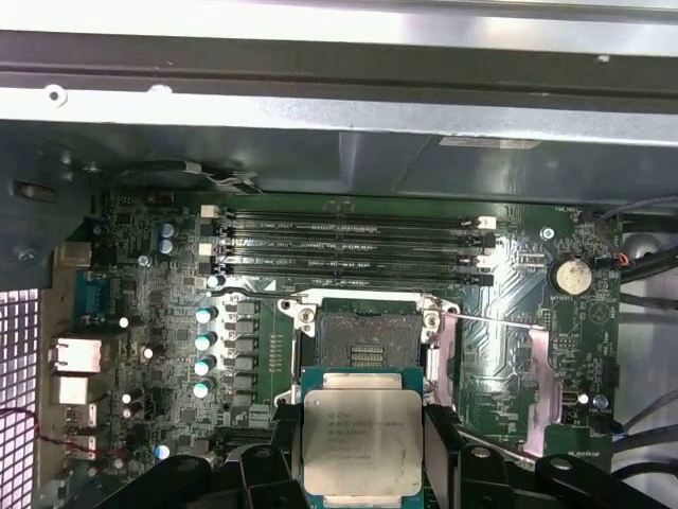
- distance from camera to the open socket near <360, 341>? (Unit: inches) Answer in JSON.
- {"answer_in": 9.3}
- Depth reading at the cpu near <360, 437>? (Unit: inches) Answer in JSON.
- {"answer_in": 6.0}
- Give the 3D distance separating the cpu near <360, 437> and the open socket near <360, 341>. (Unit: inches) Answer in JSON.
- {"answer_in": 3.4}
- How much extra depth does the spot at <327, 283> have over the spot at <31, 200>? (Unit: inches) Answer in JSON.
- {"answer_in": 3.1}
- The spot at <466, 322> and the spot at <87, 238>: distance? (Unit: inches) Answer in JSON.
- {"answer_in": 8.6}
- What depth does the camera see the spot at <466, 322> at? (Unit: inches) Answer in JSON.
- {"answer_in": 9.4}
